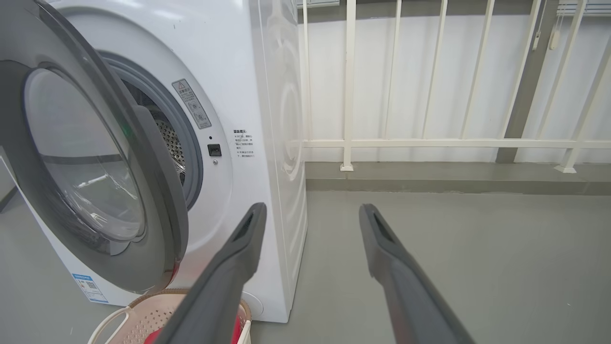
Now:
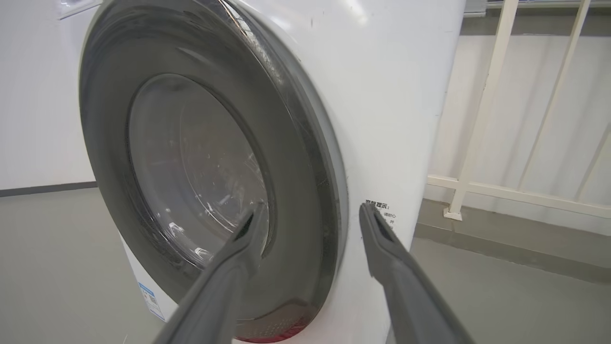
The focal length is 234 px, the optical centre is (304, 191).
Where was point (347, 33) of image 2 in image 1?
[188, 33]
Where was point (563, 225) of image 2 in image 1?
[424, 160]
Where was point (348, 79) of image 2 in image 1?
[196, 60]
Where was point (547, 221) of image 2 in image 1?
[413, 160]
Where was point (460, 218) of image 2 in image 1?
[351, 169]
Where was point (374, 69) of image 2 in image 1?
[208, 53]
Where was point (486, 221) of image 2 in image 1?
[371, 167]
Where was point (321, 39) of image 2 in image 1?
[174, 37]
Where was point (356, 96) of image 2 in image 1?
[203, 70]
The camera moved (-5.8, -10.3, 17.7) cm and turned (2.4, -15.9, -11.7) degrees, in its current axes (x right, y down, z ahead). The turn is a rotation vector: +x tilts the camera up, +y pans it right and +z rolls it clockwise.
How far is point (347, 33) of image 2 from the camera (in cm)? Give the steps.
Same point in image 1: (188, 33)
Lens distortion: small
With the camera's turn undone = (188, 33) rotated by (-2.4, 15.9, 11.7) degrees = (291, 46)
Parallax in x = 291 - 347 = -56 px
Pixels from centre = 291 - 304 = -13 px
Depth = (focal length * move right - pixels from centre * move ahead) / parallax = (234 * (-5.8) - (-13) * 17.7) / (-56) = (-1357.2 - (-230.1)) / (-56) = -1127.1 / (-56) = 20.1 cm
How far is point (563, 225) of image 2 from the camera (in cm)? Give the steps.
Same point in image 1: (424, 160)
Lens distortion: too large to triangulate
Depth by eye: about 102.0 cm
